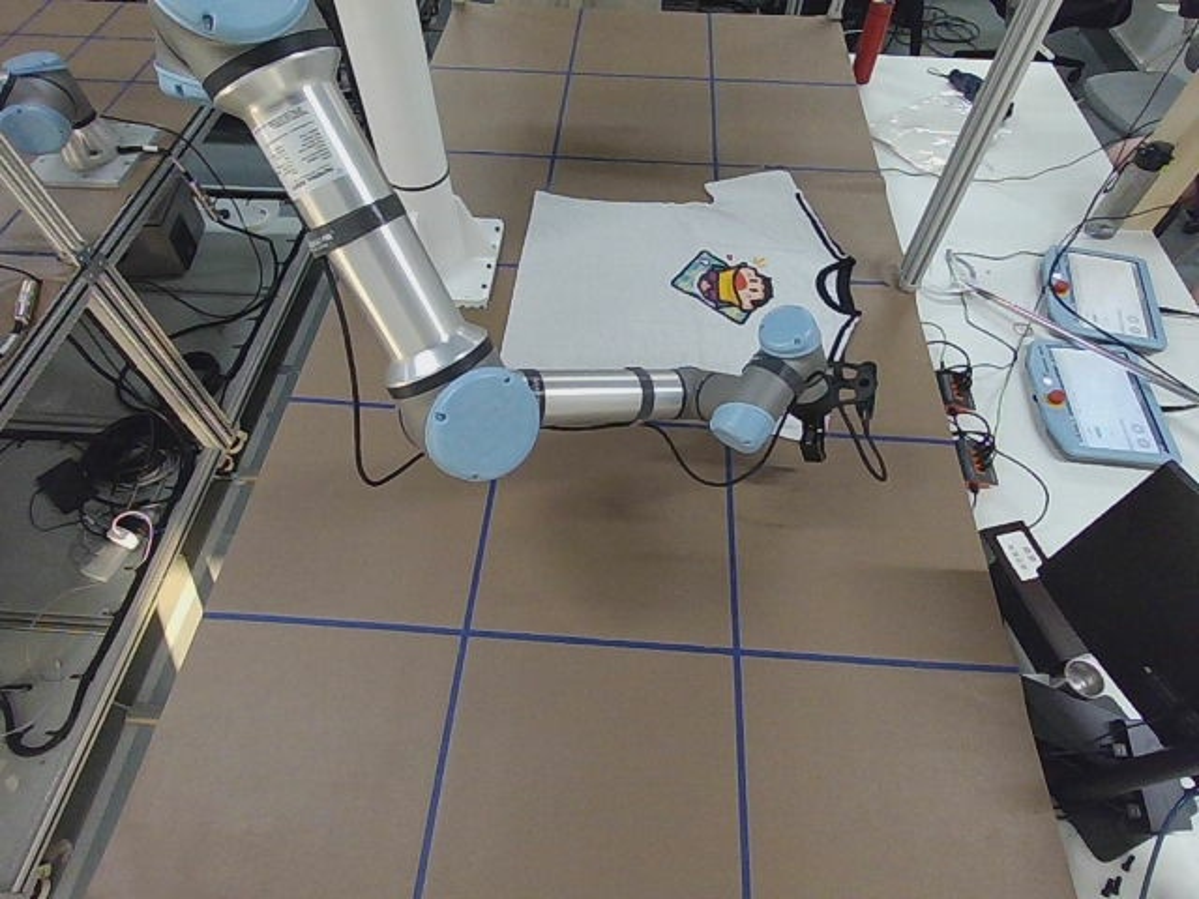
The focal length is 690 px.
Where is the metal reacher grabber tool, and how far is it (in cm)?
(962, 274), 162.1 cm
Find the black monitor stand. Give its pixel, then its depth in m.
(1108, 774), 0.909 m
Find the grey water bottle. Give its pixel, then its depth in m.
(1134, 169), 1.620 m
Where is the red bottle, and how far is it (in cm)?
(873, 30), 200.2 cm
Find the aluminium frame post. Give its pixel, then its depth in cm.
(1018, 38), 102.8 cm
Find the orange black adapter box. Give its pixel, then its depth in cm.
(954, 384), 138.4 cm
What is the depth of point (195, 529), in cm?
199.1
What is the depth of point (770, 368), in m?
0.900
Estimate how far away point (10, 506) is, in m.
1.966
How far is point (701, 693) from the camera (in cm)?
97.1
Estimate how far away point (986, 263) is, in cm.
165.0
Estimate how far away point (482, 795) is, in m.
0.901
